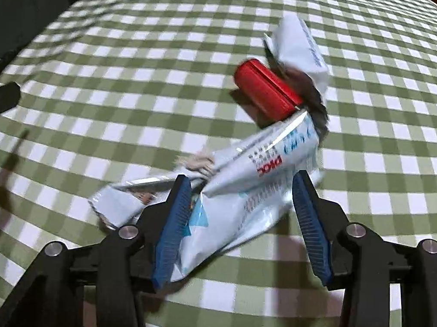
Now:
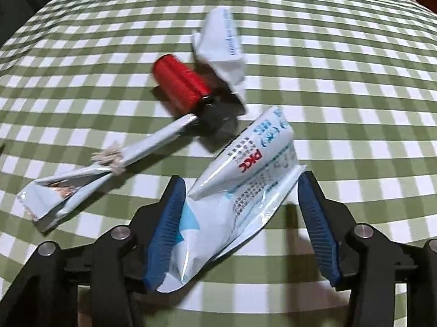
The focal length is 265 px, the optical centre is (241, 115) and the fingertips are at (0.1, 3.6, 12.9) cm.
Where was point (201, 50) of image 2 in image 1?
[282, 57]
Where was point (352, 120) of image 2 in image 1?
[386, 134]
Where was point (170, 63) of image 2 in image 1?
[257, 68]
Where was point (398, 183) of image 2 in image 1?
[424, 199]
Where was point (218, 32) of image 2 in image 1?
[299, 41]
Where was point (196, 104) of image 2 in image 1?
[288, 113]
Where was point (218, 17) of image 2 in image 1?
[294, 24]
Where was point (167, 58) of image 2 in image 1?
[253, 62]
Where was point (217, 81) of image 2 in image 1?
[303, 90]
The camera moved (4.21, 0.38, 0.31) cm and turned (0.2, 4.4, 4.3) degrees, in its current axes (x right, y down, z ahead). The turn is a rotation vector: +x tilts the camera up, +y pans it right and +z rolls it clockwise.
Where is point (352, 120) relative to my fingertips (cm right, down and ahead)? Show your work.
Same point in image 1: (386, 134)
Lens distortion: too large to triangulate
Depth: about 17.0 cm
Right of the camera: about 7.6 cm
Down from the camera: about 0.4 cm
From the fingertips = (right, down, depth) - fingertips = (7.6, 0.4, 17.0) - (0.1, 3.6, 12.9) = (7.5, -3.2, 4.1) cm
If I closed now, would that point be between the fingertips? no
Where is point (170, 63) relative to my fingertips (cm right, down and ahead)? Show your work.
Same point in image 1: (257, 68)
Lens distortion: small
Without the rotation = (257, 68) rotated by (-0.2, -4.4, -4.3) degrees = (233, 69)
Shift in x = 233 - 170 = 63 px
Pixels from centre = 233 - 241 = -8 px
Depth = (focal length * move right - pixels from centre * move ahead) / shift = (265 * 4.21 - (-8) * 0.31) / 63 = (1115.65 - (-2.48)) / 63 = 1118.13 / 63 = 17.7 cm
Right of the camera: about -5.0 cm
Down from the camera: about -3.6 cm
From the fingertips = (right, down, depth) - fingertips = (-5.0, -3.6, 17.7) - (0.1, 3.6, 12.9) = (-5.1, -7.2, 4.8) cm
If I closed now, would that point be between the fingertips? no
